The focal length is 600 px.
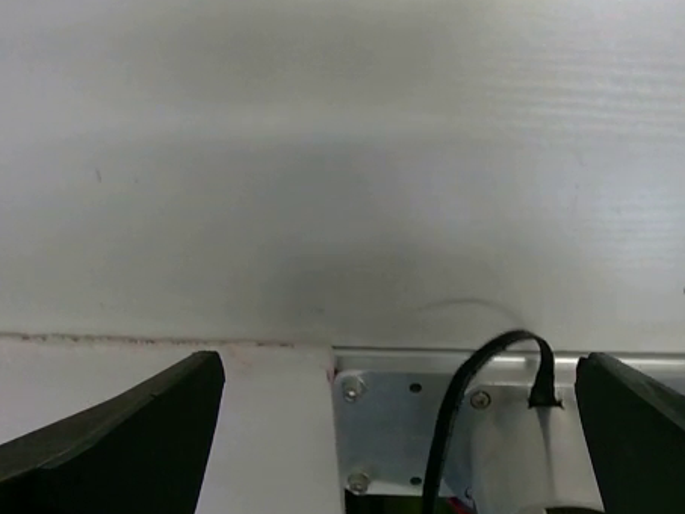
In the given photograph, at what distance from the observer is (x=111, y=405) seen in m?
0.114

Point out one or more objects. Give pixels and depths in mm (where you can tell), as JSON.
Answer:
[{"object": "black cable", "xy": [446, 434]}, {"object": "metal mounting plate", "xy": [381, 427], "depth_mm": 268}]

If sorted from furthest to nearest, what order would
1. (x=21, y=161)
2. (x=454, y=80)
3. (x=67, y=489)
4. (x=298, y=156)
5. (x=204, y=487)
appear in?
(x=204, y=487) > (x=21, y=161) > (x=298, y=156) > (x=454, y=80) > (x=67, y=489)

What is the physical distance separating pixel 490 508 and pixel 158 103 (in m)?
0.213

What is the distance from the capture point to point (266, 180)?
0.857 ft

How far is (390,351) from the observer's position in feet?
0.943

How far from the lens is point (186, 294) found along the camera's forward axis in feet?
0.952

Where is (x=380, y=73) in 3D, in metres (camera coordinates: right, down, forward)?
(0.015, -0.072, 0.236)

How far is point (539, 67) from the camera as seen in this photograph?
225mm

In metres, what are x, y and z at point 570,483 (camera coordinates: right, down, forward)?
(0.088, 0.088, 0.219)

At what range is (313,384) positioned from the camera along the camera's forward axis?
0.293 meters

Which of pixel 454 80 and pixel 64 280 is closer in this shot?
pixel 454 80

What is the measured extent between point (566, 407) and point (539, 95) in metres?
0.135

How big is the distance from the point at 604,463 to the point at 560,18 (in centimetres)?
16.7

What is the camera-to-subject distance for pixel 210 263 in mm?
282

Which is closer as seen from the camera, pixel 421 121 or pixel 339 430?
pixel 421 121

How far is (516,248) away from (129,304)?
0.185 m

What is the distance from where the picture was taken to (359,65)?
236 millimetres
